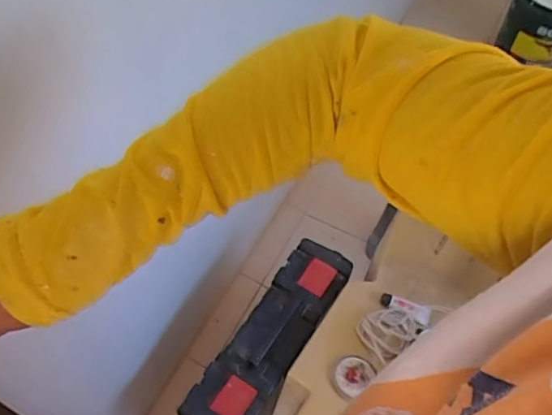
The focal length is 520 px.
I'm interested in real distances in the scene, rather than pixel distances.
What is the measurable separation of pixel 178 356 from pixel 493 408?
1415mm

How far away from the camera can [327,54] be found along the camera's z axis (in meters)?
0.331

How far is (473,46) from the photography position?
311mm

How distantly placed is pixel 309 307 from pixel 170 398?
0.554 m

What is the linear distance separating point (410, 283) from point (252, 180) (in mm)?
971

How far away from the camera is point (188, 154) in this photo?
0.312 m

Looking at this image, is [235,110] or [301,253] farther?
[301,253]

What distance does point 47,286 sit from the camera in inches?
11.45

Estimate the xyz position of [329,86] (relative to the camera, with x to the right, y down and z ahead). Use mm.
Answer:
(33, -75, 327)

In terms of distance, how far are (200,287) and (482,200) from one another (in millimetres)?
1434

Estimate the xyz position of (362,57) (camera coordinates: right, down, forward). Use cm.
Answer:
(5.2, -9.1, 32.2)

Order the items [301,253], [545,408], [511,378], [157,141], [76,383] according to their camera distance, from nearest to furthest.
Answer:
[545,408], [511,378], [157,141], [301,253], [76,383]

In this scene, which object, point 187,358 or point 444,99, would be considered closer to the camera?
point 444,99

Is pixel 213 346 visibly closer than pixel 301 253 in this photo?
No

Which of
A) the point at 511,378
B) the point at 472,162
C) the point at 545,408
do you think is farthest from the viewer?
the point at 472,162

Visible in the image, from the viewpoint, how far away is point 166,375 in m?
1.497

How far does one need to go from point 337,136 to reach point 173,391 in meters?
1.335

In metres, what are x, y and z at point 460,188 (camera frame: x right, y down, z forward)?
(0.098, -0.010, 0.281)

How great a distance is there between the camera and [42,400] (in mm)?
1396

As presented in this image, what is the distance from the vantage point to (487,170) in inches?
10.52

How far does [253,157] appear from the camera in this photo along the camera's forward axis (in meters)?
0.325

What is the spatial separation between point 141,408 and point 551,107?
1415 millimetres

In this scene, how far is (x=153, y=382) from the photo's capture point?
1.465 m
